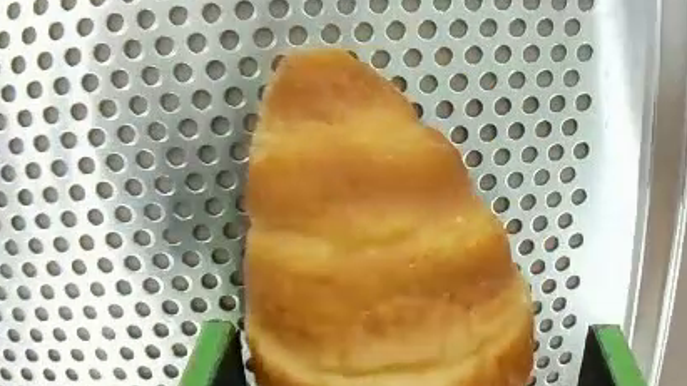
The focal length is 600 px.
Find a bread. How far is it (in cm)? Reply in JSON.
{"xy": [375, 288], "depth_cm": 11.8}
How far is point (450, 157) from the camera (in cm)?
13.0
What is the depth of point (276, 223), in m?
0.123
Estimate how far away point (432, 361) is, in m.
0.118
